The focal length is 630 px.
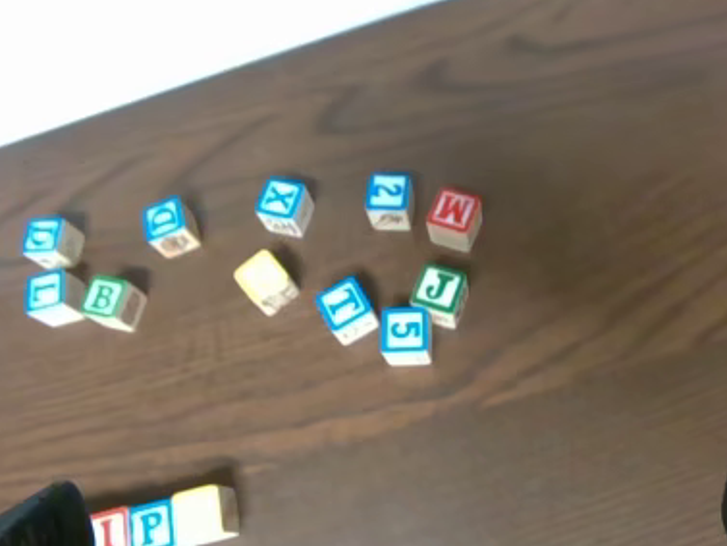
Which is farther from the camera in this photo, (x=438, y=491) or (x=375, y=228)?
(x=375, y=228)

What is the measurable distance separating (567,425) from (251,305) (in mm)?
237

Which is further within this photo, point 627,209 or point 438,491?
point 627,209

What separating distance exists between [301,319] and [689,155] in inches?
12.02

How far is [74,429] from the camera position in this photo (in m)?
0.456

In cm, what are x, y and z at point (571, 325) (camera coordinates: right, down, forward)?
(13.9, 3.5, 41.2)

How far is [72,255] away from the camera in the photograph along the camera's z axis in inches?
19.91

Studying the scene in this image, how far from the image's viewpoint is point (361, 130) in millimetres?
512

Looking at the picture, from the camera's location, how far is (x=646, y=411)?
1.247 ft

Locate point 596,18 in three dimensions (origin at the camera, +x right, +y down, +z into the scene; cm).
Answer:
(19.3, -21.0, 51.3)

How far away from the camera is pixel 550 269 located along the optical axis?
432 mm

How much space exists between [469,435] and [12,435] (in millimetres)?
334

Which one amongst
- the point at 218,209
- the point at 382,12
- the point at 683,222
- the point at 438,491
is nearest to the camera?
the point at 438,491

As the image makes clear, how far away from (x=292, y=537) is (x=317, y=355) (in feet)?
0.393

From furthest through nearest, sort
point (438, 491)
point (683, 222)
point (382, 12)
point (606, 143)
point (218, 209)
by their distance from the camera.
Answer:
point (382, 12) → point (218, 209) → point (606, 143) → point (683, 222) → point (438, 491)

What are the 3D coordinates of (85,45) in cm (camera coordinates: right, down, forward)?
(-22.3, -18.3, 51.6)

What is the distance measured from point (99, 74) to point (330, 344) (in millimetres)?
316

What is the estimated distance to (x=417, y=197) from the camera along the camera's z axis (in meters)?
0.476

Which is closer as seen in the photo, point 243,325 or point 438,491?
point 438,491

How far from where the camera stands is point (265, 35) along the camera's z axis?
54.8 cm

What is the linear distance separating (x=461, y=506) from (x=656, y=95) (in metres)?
0.337

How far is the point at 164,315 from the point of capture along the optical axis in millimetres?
478

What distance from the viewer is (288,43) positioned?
1.835 feet
